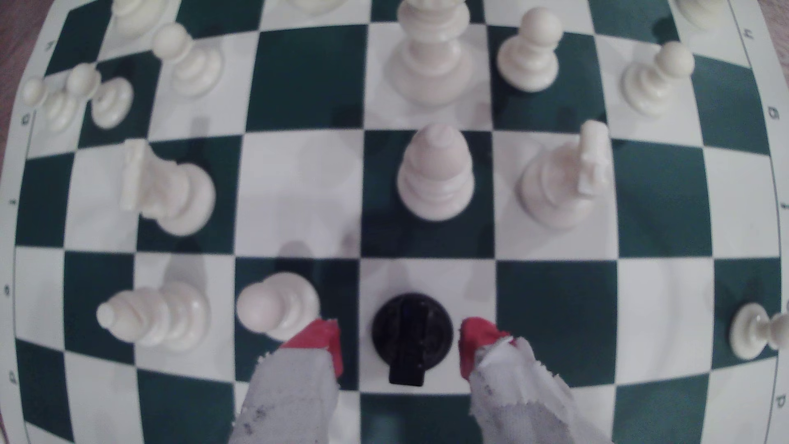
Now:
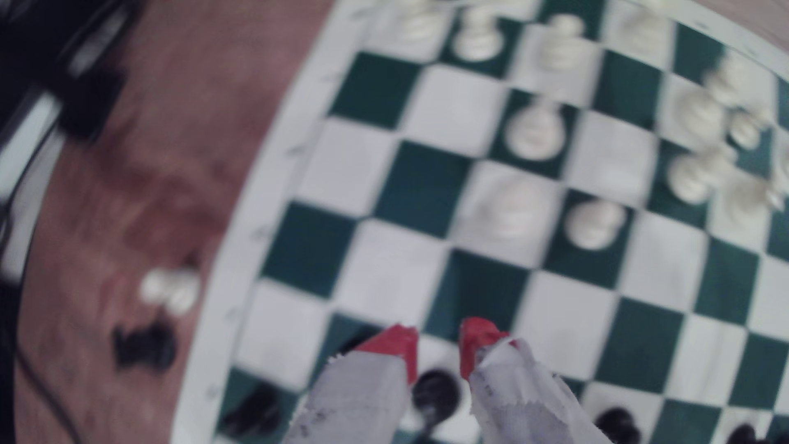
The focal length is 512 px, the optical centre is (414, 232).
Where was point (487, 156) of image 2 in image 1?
[144, 243]
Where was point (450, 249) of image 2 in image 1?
[136, 373]
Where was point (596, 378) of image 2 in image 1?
out of view
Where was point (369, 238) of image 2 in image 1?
[72, 372]
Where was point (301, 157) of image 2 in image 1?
[13, 292]
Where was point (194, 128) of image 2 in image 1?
out of view
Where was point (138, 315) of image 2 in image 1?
out of view
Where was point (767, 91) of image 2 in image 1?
out of view
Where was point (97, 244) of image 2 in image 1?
out of view
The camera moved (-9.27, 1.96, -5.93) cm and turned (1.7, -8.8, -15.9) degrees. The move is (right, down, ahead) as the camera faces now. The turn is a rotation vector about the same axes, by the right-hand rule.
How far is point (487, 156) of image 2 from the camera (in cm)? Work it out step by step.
Same point in image 1: (144, 243)
Lens distortion: too large to triangulate
Depth ≈ 21.1 cm
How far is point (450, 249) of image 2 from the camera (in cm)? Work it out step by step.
Same point in image 1: (136, 373)
Lens distortion: too large to triangulate
Depth ≈ 20.6 cm
